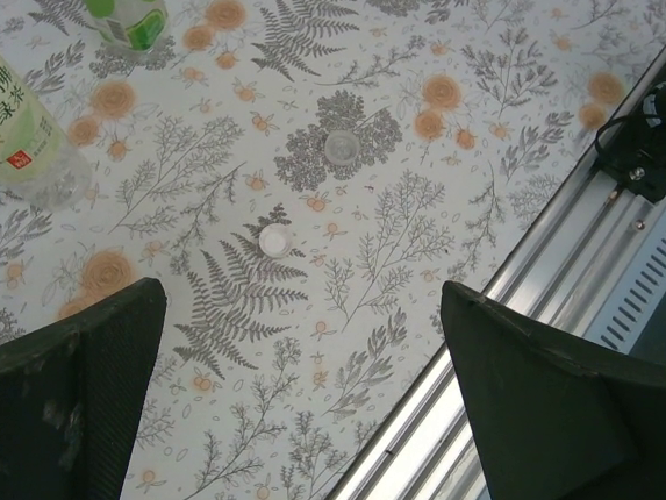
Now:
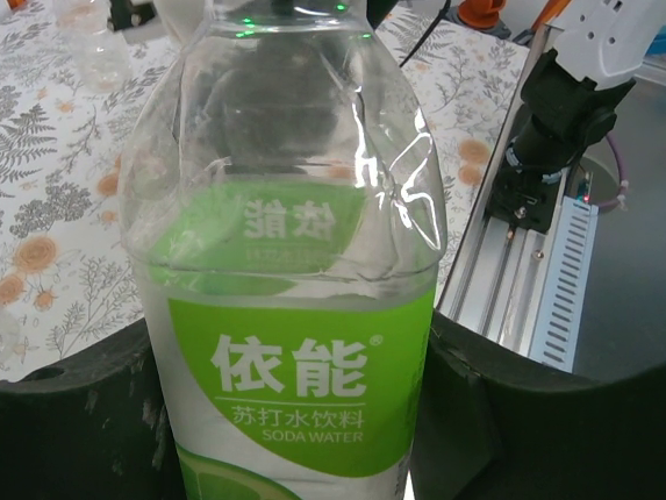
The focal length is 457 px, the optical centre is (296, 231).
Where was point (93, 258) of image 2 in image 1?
[170, 117]
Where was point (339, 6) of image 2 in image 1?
out of view
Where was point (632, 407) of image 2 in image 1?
on the gripper
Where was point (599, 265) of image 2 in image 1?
out of view
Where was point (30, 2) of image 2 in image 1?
out of view
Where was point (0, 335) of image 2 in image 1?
[73, 176]
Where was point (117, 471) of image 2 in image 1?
on the gripper
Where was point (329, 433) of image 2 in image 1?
out of view
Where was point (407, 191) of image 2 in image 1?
out of view
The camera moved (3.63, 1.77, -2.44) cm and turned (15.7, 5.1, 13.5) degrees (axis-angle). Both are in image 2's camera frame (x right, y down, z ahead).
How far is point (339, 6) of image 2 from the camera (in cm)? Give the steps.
Same point in image 1: out of view, so can't triangulate
Depth ≈ 7.7 cm
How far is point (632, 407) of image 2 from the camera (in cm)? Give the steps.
Same point in image 1: it moves with the camera, so can't triangulate
Depth ≈ 4.3 cm
